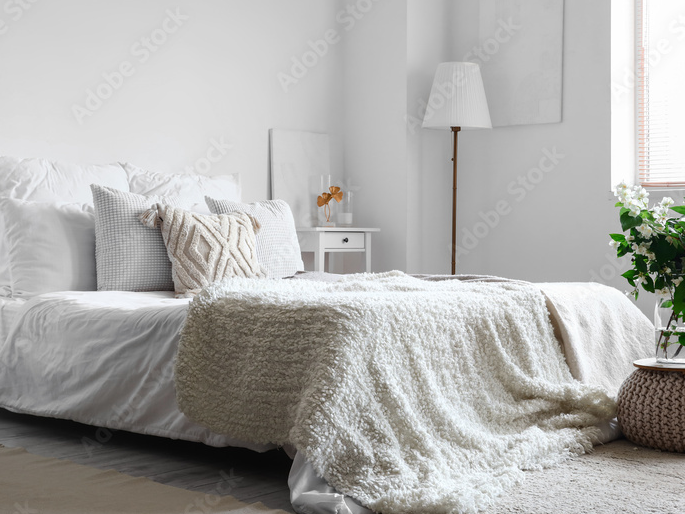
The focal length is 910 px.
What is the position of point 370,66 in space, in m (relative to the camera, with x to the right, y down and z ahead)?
(0.16, -1.10, 5.25)

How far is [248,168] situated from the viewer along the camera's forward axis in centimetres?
484

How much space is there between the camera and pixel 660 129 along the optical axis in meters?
4.69

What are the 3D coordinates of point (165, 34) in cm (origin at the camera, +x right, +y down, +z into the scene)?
(-86, -108, 445)

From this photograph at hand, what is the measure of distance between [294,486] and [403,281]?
109cm

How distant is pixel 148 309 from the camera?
2807 millimetres

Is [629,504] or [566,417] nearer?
[629,504]

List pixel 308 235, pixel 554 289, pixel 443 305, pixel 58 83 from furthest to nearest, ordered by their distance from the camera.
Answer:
1. pixel 308 235
2. pixel 58 83
3. pixel 554 289
4. pixel 443 305

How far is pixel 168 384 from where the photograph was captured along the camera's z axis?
2.67m

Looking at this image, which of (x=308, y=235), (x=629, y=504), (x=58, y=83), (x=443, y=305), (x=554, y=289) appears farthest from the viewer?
(x=308, y=235)

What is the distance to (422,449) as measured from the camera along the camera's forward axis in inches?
91.7

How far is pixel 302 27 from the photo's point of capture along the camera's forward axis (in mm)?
5123

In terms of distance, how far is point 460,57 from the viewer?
5294 mm

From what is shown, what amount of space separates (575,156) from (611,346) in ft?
5.96

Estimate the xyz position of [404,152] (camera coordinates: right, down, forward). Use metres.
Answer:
(0.35, -0.59, 5.09)

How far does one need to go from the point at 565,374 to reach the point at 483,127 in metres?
2.26

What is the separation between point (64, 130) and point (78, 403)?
1.52m

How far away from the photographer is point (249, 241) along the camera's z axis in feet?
11.8

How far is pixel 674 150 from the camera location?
182 inches

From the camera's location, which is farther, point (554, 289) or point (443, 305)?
point (554, 289)

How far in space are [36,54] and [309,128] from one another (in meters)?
1.67

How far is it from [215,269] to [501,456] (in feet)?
4.54
